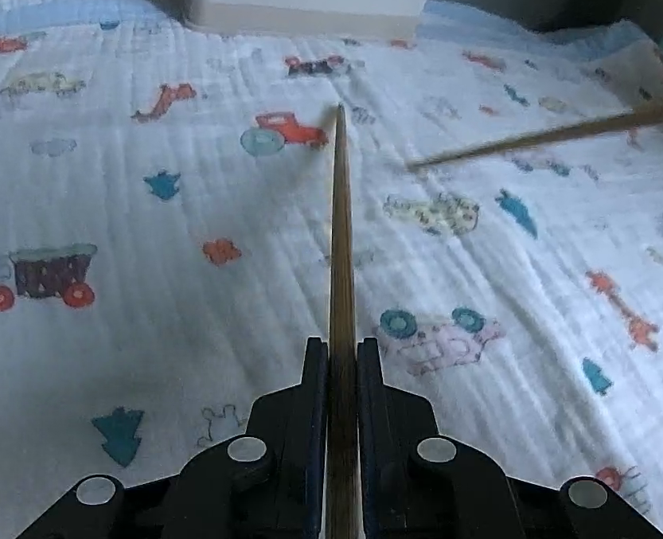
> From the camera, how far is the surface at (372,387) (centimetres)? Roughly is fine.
10 cm.
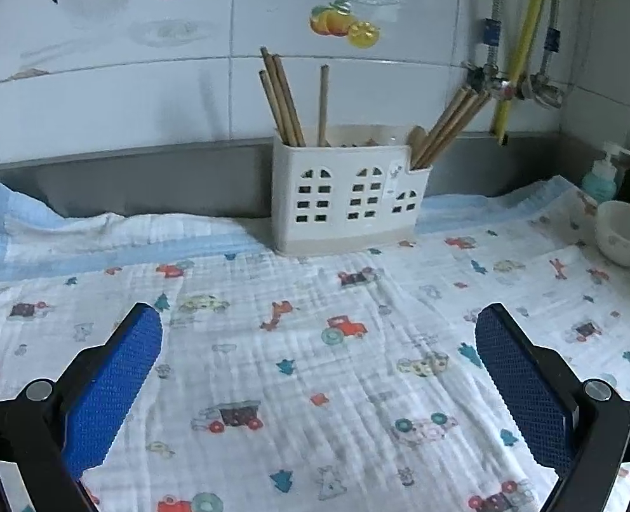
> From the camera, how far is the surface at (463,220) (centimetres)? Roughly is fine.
58 cm.
